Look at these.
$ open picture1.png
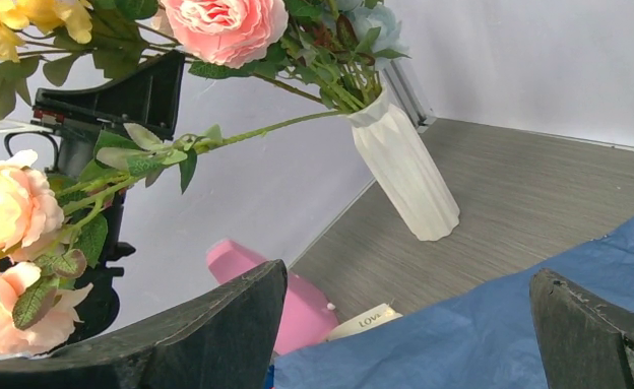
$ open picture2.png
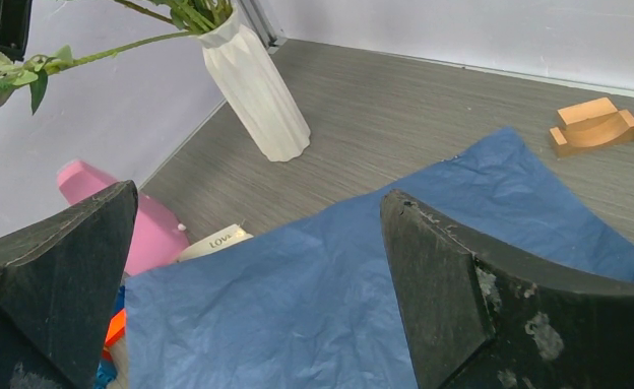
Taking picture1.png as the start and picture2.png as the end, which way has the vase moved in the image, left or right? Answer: left
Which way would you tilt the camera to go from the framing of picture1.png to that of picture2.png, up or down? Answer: down
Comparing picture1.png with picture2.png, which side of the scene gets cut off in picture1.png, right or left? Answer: right
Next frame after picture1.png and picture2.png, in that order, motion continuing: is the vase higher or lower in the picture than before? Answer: higher
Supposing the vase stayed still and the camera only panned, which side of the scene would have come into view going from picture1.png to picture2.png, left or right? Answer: right
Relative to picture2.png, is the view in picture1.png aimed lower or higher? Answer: higher
